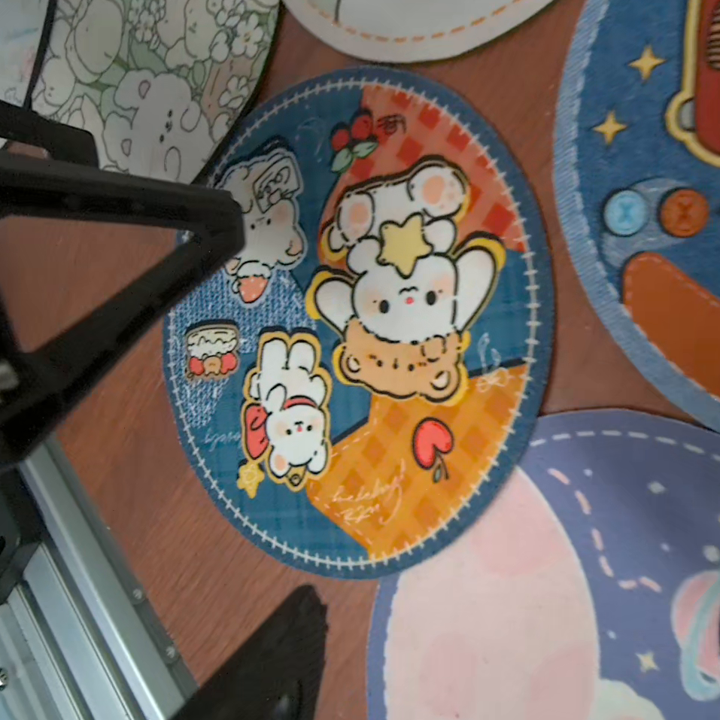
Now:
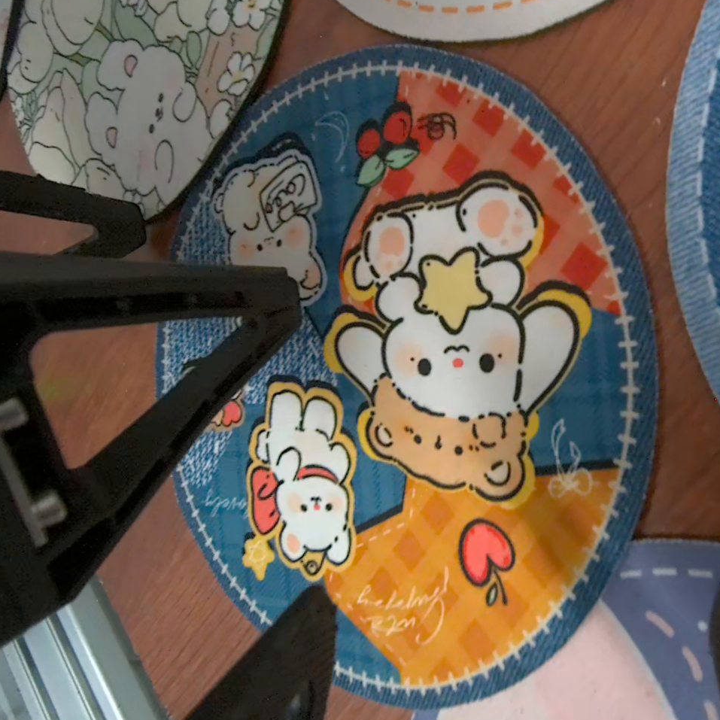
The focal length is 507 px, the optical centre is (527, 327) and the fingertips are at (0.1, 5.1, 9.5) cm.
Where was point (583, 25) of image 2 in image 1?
[495, 48]
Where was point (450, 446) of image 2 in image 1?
[404, 365]
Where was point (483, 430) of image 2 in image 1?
[429, 349]
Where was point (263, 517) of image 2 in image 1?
[255, 445]
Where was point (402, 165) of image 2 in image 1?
[365, 155]
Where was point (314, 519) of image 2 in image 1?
[297, 440]
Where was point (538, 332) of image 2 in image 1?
[467, 270]
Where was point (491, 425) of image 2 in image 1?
[435, 344]
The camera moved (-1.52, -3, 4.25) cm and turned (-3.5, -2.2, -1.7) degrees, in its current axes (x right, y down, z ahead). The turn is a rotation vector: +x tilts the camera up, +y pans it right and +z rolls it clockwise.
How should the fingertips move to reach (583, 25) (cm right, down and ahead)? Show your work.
In image 1: (495, 48)
Lens distortion: small
Corrected for the turn = (495, 48) rotated by (3.5, 2.2, 1.7) degrees = (523, 6)
Parallax in x = 523 - 583 = -60 px
Pixels from centre = 523 - 527 = -4 px
Depth = (focal length · move right - pixels from centre · move ahead) / parallax = (507 · (-1.52) - (-4) · 4.25) / (-60) = (-770.64 - (-17)) / (-60) = -753.64 / (-60) = 12.6 cm
Right of the camera ≈ 1.4 cm
Down from the camera ≈ -7.0 cm
Offset = (right, down, depth) - fingertips = (1.4, -7.0, 12.6) - (0.1, 5.1, 9.5) = (1.3, -12.1, 3.1) cm
Between the fingers? no
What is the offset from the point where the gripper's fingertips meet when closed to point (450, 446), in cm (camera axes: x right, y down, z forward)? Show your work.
In image 1: (404, 365)
Lens distortion: small
Corrected for the turn = (404, 365) rotated by (3.5, 2.2, 1.7) degrees = (424, 330)
Parallax in y = 330 - 446 = -116 px
Pixels from centre = 330 - 327 = 3 px
Depth = (focal length · move down - pixels from centre · move ahead) / parallax = (507 · (-3) - 3 · 4.25) / (-116) = (-1521 - 12.75) / (-116) = -1533.75 / (-116) = 13.2 cm
Right of the camera ≈ -2.0 cm
Down from the camera ≈ 2.9 cm
Offset = (right, down, depth) - fingertips = (-2.0, 2.9, 13.2) - (0.1, 5.1, 9.5) = (-2.1, -2.2, 3.7) cm
Between the fingers? no
